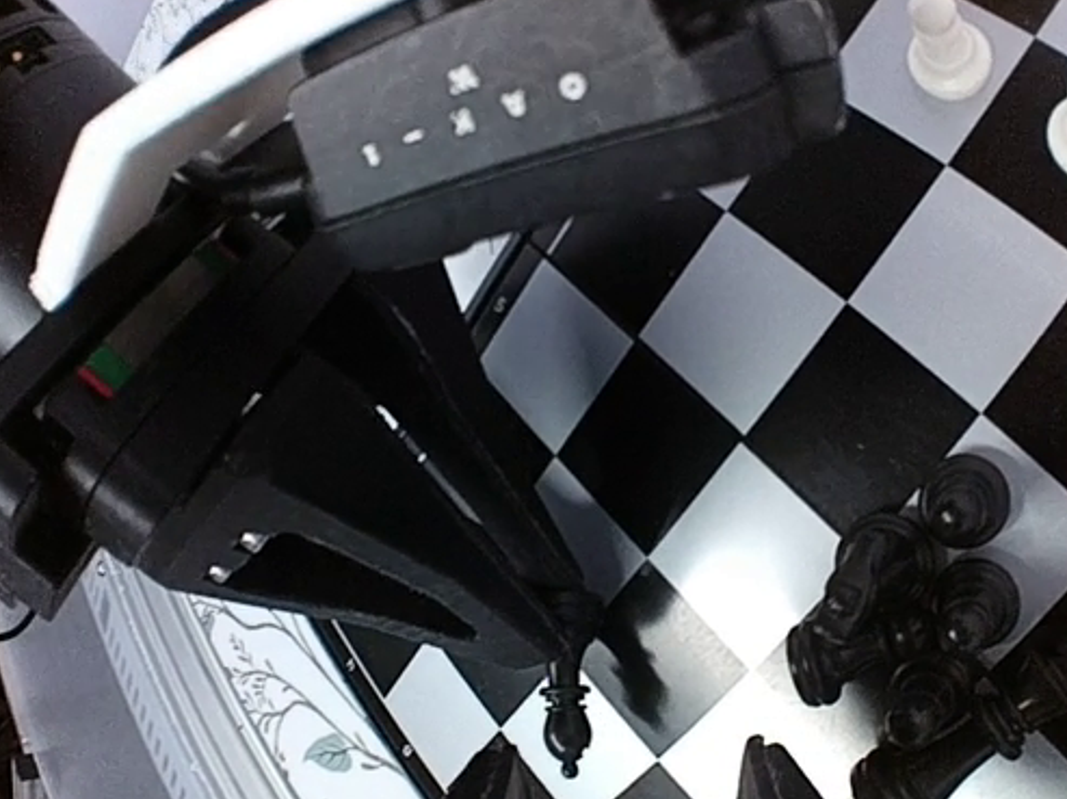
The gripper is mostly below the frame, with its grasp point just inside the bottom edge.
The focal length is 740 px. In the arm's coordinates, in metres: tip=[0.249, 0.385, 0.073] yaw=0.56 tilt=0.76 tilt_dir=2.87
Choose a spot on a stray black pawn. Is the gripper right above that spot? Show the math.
Stray black pawn: pixel (964, 503)
Going straight down, the gripper lands at: (760, 690)
Gap right in the picture ≈ 0.041 m
Gap up in the picture ≈ 0.037 m
Picture right, in the arm's axes = (cos(yaw), sin(yaw)) = (cos(0.56), sin(0.56)) = (0.847, 0.531)
Picture up, in the arm's axes = (-sin(yaw), cos(yaw)) = (-0.531, 0.847)
Move = gap right × picture right + gap up × picture up = 0.041 × (0.847, 0.531) + 0.037 × (-0.531, 0.847) = (0.015, 0.053) m
Target = tip + move = (0.249, 0.385) + (0.015, 0.053) = (0.264, 0.438) m
Distance to move = √(0.015² + 0.053²) = 0.055 m
Lined up (within 0.02 m)? 0.055 ≥ 0.02, so no
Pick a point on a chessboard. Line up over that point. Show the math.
Chessboard: pixel (736, 371)
Going straight down, the gripper lands at: (760, 690)
Gap right in the picture ≈ -0.004 m
Gap up in the picture ≈ 0.061 m
Picture right, in the arm's axes = (cos(yaw), sin(yaw)) = (cos(0.56), sin(0.56)) = (0.847, 0.531)
Picture up, in the arm's axes = (-sin(yaw), cos(yaw)) = (-0.531, 0.847)
Move = gap right × picture right + gap up × picture up = -0.004 × (0.847, 0.531) + 0.061 × (-0.531, 0.847) = (-0.036, 0.050) m
Target = tip + move = (0.249, 0.385) + (-0.036, 0.050) = (0.213, 0.435) m
Distance to move = √((-0.036)² + 0.050²) = 0.062 m
Already lined up (within 0.02 m)? 0.062 ≥ 0.02, so no
